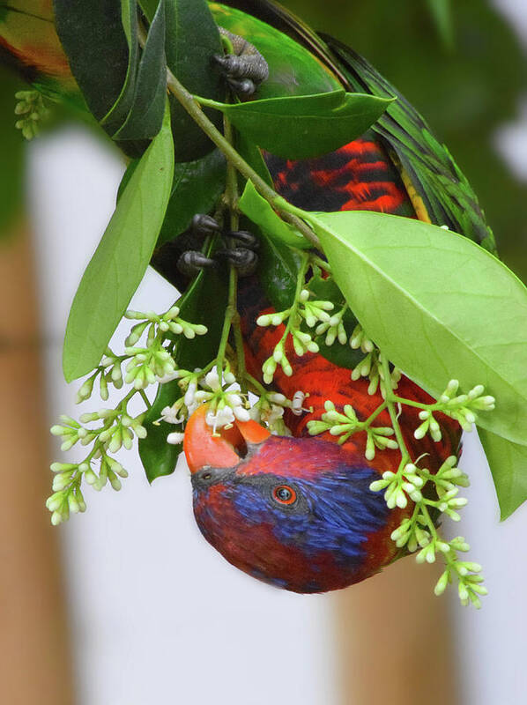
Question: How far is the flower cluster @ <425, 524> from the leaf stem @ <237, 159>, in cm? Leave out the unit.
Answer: 10.1

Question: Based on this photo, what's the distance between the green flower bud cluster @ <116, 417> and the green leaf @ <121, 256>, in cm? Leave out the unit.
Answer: 4.7

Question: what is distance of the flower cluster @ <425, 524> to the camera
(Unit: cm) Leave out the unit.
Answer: 32.9

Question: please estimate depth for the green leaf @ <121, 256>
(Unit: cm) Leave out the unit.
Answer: 29.4

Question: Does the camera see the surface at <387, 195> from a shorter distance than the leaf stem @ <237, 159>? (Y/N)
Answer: N

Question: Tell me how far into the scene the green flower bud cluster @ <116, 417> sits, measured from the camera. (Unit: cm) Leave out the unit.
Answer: 32.3

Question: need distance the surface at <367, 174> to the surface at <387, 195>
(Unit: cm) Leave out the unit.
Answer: 1.0

